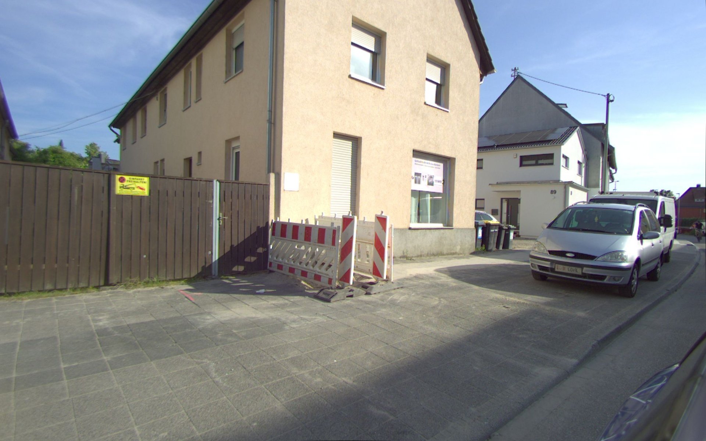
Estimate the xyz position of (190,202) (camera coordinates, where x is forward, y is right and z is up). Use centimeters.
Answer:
(637, -275, 23)

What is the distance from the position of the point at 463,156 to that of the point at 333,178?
5161 mm

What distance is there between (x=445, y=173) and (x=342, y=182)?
13.9 feet

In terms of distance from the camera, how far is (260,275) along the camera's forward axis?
7.13 meters

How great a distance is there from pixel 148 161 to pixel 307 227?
13.4 metres

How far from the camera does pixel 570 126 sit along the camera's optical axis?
23844mm

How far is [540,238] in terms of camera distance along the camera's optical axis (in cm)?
750

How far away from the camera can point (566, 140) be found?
21117 mm

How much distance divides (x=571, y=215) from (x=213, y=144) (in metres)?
9.54

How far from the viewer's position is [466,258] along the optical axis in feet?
34.7

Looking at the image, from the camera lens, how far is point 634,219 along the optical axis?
23.3 feet

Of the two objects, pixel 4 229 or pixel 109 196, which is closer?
pixel 4 229

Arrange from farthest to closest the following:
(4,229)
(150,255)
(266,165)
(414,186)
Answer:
1. (414,186)
2. (266,165)
3. (150,255)
4. (4,229)

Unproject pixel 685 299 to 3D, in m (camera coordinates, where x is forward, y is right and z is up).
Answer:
(6.97, 6.44, -1.52)

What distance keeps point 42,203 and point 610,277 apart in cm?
899

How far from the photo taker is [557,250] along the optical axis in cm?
760

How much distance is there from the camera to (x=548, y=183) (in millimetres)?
20617

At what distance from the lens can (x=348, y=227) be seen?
5.99m

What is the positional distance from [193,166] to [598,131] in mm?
30582

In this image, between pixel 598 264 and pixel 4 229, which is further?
pixel 598 264

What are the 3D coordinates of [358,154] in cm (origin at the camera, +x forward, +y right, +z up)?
(890, 25, 146)

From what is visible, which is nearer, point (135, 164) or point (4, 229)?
point (4, 229)

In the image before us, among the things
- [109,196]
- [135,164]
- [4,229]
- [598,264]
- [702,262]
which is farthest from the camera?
[135,164]
